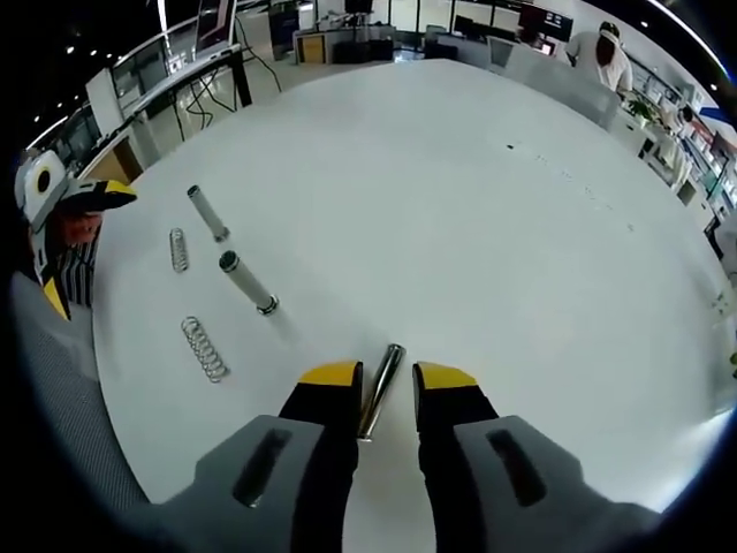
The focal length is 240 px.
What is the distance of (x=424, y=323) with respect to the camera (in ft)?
0.515

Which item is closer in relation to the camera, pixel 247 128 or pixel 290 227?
pixel 290 227

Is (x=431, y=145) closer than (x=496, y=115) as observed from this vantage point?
Yes

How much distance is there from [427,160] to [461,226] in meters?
0.117

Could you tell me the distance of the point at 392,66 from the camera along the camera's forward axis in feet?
1.896

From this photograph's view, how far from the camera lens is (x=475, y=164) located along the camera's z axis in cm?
28.3

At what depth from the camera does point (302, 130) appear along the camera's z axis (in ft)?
1.095

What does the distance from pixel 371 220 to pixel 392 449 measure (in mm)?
178

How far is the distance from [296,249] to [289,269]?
0.064 ft

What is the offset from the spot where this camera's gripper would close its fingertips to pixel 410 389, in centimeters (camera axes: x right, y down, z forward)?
(1.5, 1.1, 0.5)

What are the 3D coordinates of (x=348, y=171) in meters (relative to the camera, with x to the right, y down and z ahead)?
(-0.034, -0.108, 0.262)

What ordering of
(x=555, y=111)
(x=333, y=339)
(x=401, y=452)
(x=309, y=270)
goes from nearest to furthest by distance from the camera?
(x=401, y=452), (x=333, y=339), (x=309, y=270), (x=555, y=111)

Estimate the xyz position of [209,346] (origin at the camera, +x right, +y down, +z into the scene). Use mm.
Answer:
(-124, 58, 141)

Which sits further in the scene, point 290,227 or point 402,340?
point 290,227

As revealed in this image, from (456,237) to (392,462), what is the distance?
0.177 meters

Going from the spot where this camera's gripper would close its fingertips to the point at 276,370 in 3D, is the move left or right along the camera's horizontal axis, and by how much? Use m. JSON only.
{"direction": "left", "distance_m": 0.068}

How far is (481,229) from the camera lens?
210 mm

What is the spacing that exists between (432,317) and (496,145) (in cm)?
31.6

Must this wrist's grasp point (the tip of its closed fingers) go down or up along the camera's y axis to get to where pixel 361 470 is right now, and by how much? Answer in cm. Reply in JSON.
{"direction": "down", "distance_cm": 5.2}

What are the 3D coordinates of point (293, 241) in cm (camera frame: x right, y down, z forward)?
(-7.3, -2.1, 19.9)

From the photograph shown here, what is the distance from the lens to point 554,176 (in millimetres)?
287

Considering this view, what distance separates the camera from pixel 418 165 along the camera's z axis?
272mm

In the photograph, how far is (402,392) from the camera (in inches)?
5.12

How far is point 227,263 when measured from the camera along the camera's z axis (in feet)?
0.365

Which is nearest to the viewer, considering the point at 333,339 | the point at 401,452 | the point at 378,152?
the point at 401,452

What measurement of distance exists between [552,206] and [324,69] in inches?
162.21

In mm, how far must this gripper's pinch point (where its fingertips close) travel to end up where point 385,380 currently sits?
5
